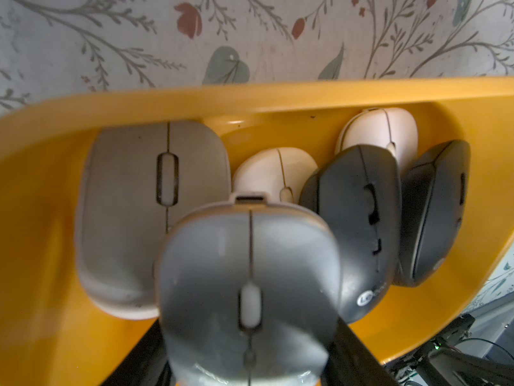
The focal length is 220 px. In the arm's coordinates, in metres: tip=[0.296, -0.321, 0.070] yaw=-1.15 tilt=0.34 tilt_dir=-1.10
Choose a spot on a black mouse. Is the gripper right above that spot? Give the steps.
Black mouse: pixel (435, 181)
Where the gripper would land: (216, 239)
Gap right in the image ≈ 0.103 m
Gap up in the image ≈ 0.044 m
Image right, in the arm's axes = (cos(yaw), sin(yaw)) = (cos(-1.15), sin(-1.15)) = (0.408, -0.913)
Image up, in the arm's axes = (-sin(yaw), cos(yaw)) = (0.913, 0.408)
Move = gap right × image right + gap up × image up = 0.103 × (0.408, -0.913) + 0.044 × (0.913, 0.408) = (0.082, -0.076) m
New position = tip + move = (0.296, -0.321) + (0.082, -0.076) = (0.378, -0.397) m
Distance to move = √(0.082² + (-0.076)²) = 0.112 m
Lined up (within 0.02 m)? 0.112 ≥ 0.02, so no
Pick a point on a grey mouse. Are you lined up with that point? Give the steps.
Grey mouse: pixel (172, 172)
Where the gripper would land: (216, 239)
Gap right in the image ≈ -0.021 m
Gap up in the image ≈ 0.059 m
Image right, in the arm's axes = (cos(yaw), sin(yaw)) = (cos(-1.15), sin(-1.15)) = (0.408, -0.913)
Image up, in the arm's axes = (-sin(yaw), cos(yaw)) = (0.913, 0.408)
Move = gap right × image right + gap up × image up = -0.021 × (0.408, -0.913) + 0.059 × (0.913, 0.408) = (0.045, 0.043) m
New position = tip + move = (0.296, -0.321) + (0.045, 0.043) = (0.341, -0.278) m
Distance to move = √(0.045² + 0.043²) = 0.062 m
Lined up (within 0.02 m)? 0.062 ≥ 0.02, so no
